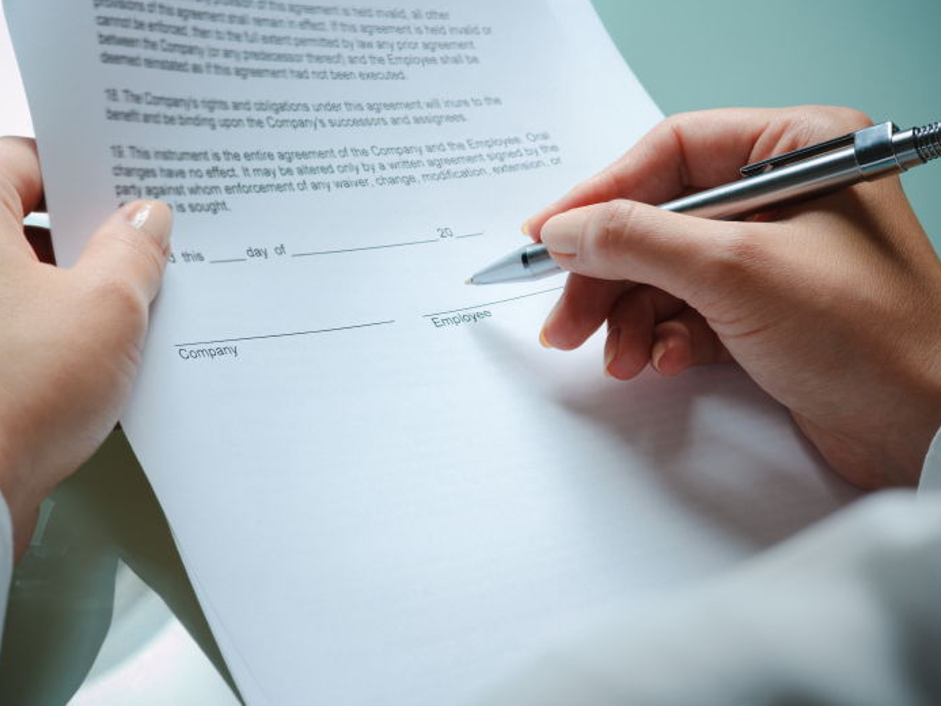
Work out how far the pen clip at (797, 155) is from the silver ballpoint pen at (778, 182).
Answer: 1.1 cm
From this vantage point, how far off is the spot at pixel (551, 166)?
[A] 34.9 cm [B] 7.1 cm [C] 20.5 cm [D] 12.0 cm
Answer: [A]
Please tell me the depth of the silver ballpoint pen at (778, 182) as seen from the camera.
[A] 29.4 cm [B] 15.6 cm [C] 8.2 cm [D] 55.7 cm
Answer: [A]
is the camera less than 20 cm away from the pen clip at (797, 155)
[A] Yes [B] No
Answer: [B]
